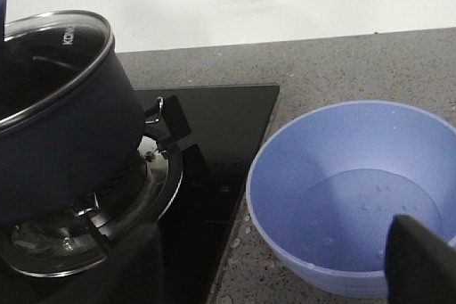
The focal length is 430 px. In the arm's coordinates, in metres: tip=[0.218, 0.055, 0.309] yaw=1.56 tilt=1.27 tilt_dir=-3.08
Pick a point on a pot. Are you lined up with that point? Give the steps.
Pot: pixel (50, 133)
Spot straight below the gripper: below the picture
Error right in the picture: about -0.158 m
Error up in the picture: about 0.152 m
Picture right, in the arm's axes = (cos(yaw), sin(yaw)) = (cos(1.56), sin(1.56)) = (0.011, 1.000)
Picture up, in the arm's axes = (-sin(yaw), cos(yaw)) = (-1.000, 0.011)
Move = error right * picture right + error up * picture up = -0.158 * (0.011, 1.000) + 0.152 * (-1.000, 0.011) = (-0.154, -0.156) m
Target = tip + move = (0.218, 0.055) + (-0.154, -0.156) = (0.064, -0.101) m
Distance to move = sqrt((-0.154)^2 + (-0.156)^2) = 0.219 m
Lined up (within 0.02 m)? 0.219 >= 0.02, so no
